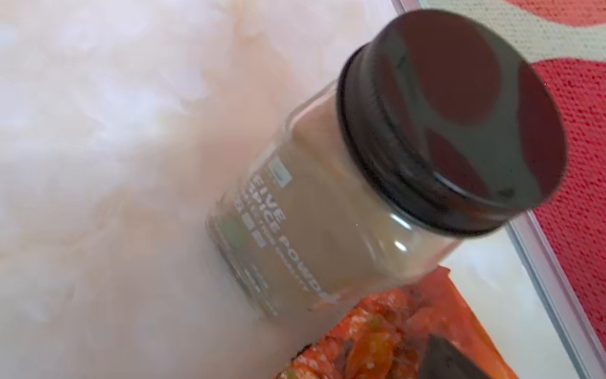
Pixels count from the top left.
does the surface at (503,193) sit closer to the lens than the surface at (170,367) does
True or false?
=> true
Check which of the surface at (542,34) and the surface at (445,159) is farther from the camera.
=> the surface at (542,34)
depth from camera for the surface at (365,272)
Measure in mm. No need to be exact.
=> 123 mm
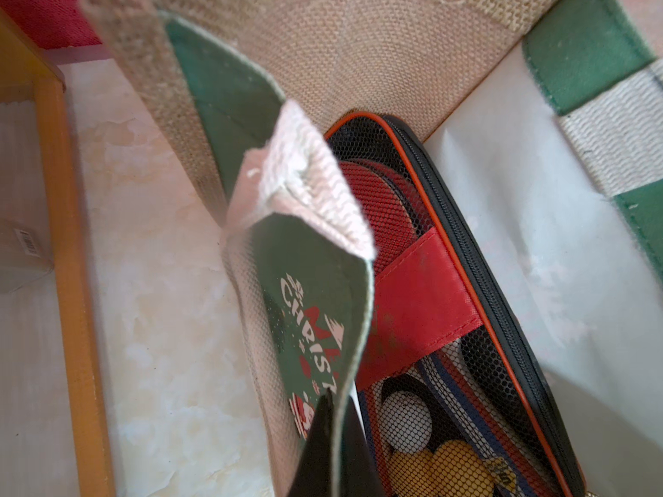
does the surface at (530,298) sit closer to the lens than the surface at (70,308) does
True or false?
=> true
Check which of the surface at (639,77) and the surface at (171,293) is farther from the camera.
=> the surface at (171,293)
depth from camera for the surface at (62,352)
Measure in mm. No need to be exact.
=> 251 mm
